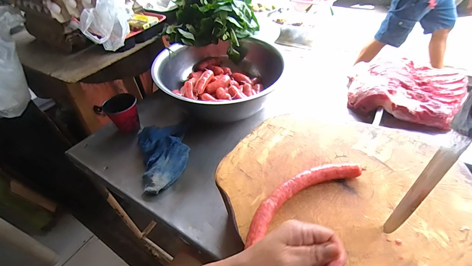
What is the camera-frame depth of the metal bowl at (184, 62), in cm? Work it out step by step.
Opposite edges: (151, 77), (285, 65)
True span parallel to the image plane ~ 40.9 cm
Span in pixels = sqrt((285 - 151)**2 + (77 - 65)**2) = 135 px
Focal length ~ 250 px
Distance = focal length * true span / span in pixels = 250 * 40.9 / 135 = 75.7 cm
